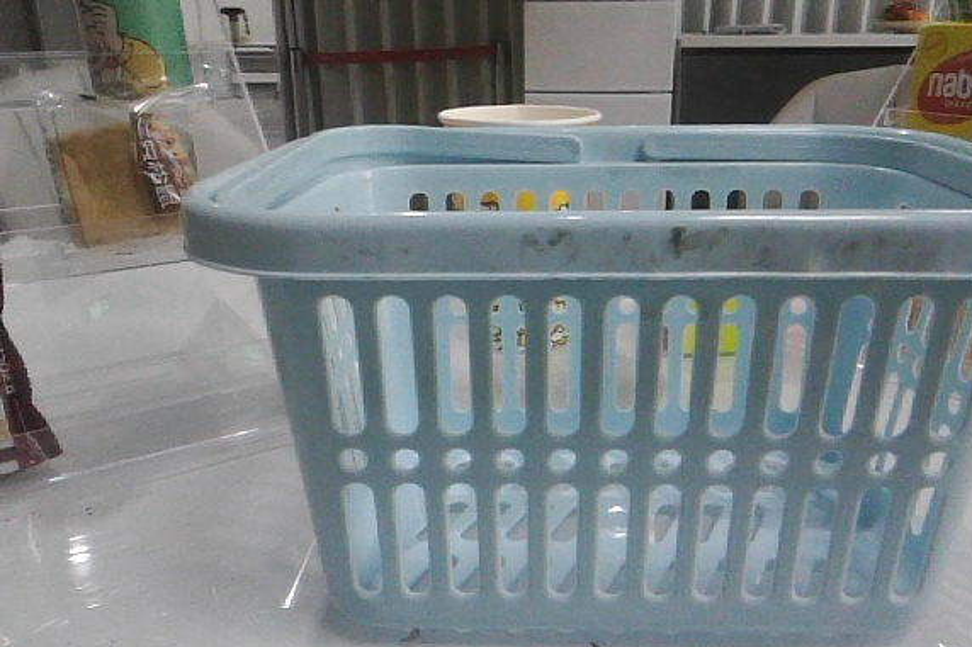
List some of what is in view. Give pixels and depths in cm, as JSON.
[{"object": "packaged bread slice", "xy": [124, 155], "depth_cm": 53.2}, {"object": "clear acrylic right shelf", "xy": [901, 97], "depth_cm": 65.6}, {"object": "red biscuit snack packet", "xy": [28, 437], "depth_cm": 46.2}, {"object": "grey armchair", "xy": [869, 94], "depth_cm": 163.9}, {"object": "clear acrylic display shelf", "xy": [136, 374], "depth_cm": 61.4}]
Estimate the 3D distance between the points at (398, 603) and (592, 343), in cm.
13.6
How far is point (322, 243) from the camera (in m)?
0.247
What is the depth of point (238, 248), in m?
0.255
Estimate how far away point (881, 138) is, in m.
0.431
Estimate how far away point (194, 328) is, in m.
0.710
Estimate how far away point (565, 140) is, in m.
0.448
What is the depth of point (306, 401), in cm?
29.8
